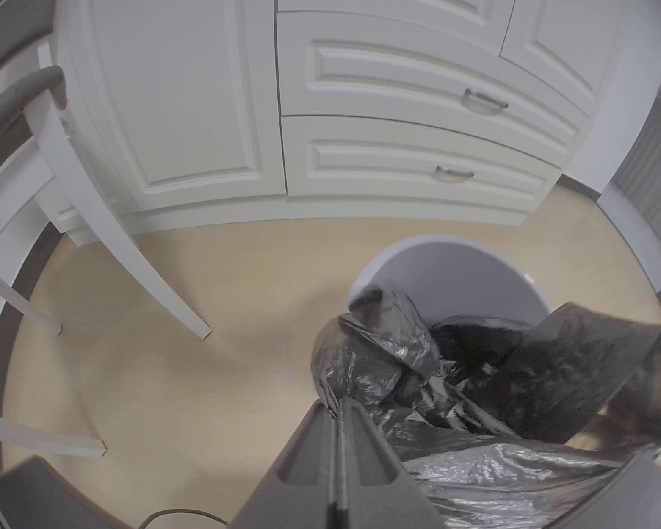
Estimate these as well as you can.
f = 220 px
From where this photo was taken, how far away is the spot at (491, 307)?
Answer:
approximately 22.3 centimeters
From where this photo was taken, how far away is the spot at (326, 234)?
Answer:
approximately 54.9 centimeters
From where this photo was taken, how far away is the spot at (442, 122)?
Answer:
approximately 37.8 centimeters
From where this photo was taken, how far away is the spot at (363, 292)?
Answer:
approximately 15.6 centimeters
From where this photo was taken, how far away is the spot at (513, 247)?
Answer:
approximately 57.3 centimeters
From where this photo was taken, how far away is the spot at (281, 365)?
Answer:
approximately 35.0 centimeters
